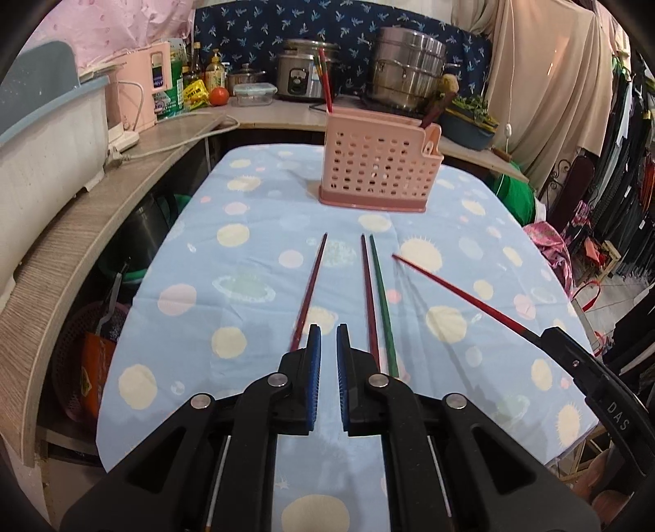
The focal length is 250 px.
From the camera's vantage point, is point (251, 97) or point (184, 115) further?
point (251, 97)

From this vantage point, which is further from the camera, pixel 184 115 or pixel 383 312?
pixel 184 115

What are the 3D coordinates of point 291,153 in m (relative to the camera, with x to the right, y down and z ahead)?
(-0.083, -0.250, 0.522)

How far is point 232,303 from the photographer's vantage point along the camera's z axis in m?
0.247

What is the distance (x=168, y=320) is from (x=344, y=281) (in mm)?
200

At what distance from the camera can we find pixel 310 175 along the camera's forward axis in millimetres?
452

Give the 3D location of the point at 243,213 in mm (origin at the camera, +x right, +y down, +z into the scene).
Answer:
(-126, -77, 352)

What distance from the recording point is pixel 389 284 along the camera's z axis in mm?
290

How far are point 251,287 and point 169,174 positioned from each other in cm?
55.2

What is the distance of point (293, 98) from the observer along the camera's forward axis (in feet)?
2.633

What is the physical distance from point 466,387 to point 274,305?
216 mm

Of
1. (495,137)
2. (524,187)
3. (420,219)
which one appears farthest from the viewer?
(495,137)

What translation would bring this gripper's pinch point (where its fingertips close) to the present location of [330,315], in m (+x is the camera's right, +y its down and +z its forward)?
(0.003, 0.016, 0.122)

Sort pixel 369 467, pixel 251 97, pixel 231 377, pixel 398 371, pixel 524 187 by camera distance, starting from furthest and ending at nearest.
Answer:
1. pixel 524 187
2. pixel 251 97
3. pixel 398 371
4. pixel 231 377
5. pixel 369 467

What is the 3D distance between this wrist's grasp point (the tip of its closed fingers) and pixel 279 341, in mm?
112

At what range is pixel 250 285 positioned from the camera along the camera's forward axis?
267 millimetres

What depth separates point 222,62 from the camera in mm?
844

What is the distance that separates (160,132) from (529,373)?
2.677ft

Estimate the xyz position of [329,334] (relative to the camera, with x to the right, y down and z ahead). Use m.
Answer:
(0.001, 0.067, 0.237)

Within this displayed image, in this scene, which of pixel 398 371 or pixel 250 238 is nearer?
pixel 398 371

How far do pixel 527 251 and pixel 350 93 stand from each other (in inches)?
42.87

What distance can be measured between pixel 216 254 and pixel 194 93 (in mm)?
836

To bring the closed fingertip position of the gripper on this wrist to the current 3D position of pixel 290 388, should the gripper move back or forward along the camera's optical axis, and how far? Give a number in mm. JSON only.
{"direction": "back", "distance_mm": 54}

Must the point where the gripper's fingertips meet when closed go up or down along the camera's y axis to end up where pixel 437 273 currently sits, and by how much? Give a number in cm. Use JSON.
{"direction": "up", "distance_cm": 2.5}

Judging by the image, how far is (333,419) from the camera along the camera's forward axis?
0.593 ft

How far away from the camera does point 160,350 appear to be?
0.645 feet

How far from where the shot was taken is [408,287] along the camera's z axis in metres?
0.289
